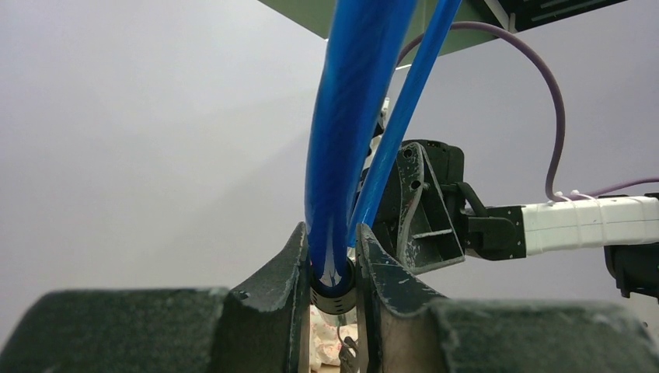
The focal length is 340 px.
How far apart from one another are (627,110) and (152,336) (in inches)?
38.60

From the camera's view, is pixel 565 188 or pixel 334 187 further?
pixel 565 188

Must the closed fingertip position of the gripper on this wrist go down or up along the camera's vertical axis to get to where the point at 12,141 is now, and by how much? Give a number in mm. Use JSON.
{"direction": "up", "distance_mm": 94}

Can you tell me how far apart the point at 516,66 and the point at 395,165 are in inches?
32.50

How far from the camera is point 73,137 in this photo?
0.60 meters

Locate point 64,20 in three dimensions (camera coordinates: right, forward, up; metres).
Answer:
(-0.479, 0.589, 0.294)

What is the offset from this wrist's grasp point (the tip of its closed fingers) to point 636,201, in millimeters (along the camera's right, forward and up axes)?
(351, 238, 2)

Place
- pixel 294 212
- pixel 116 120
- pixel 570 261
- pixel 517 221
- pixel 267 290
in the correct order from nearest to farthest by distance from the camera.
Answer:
1. pixel 267 290
2. pixel 517 221
3. pixel 116 120
4. pixel 570 261
5. pixel 294 212

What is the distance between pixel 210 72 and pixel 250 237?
16.18 inches

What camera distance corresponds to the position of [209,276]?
0.79 metres

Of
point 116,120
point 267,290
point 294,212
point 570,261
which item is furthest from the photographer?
point 294,212

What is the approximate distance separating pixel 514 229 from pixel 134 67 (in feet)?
2.38

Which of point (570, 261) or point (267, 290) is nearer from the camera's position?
point (267, 290)

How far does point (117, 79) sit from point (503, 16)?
2.61 metres

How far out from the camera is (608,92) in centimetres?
76.0

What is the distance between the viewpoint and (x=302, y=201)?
3.218ft

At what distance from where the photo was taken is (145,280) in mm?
689

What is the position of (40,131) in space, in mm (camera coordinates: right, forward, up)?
(-504, 568, 94)

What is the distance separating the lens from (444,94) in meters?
1.05

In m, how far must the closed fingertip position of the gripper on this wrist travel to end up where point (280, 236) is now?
0.80

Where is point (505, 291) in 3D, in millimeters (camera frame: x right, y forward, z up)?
(435, 849, -268)

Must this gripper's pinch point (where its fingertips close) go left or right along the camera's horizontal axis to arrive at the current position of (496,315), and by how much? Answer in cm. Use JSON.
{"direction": "right", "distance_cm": 1.6}

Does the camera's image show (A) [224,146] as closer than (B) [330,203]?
No

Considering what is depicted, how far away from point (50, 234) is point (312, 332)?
60.0 centimetres

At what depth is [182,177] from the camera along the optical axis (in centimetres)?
73.8

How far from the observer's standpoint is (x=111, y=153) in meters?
0.64

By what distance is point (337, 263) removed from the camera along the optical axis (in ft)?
0.38
